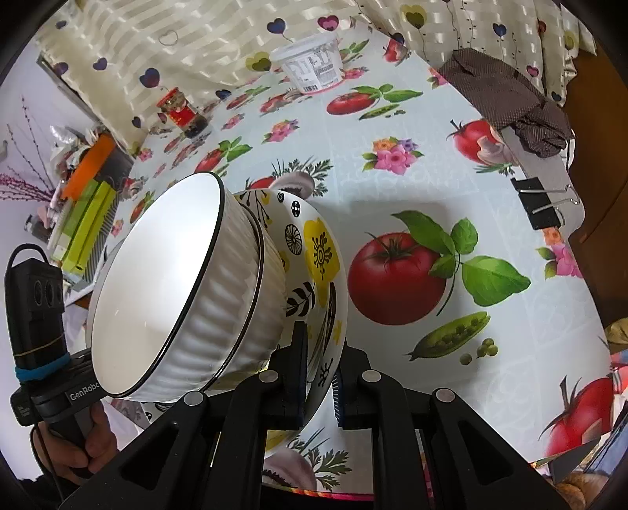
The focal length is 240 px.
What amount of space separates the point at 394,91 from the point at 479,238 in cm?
24.0

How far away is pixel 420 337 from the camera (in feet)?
0.442

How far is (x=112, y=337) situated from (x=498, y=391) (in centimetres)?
23.5

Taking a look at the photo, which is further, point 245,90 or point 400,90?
point 245,90

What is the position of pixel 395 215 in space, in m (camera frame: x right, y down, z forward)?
(0.063, -0.039, 0.176)

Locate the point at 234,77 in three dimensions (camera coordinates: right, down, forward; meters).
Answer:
(-0.213, -0.508, 0.473)

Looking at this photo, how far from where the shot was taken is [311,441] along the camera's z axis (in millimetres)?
130

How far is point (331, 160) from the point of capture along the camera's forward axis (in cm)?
23.1

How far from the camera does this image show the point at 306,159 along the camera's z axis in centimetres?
24.7

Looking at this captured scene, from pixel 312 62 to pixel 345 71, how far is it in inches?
4.08

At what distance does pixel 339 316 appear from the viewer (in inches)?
3.79

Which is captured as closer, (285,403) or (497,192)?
(285,403)

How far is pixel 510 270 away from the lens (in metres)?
0.123

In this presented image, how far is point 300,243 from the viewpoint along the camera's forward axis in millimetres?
137

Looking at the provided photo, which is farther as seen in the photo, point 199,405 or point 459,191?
point 459,191

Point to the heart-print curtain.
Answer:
(165, 47)

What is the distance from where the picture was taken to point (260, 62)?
1.454 feet

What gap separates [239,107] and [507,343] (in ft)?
1.927
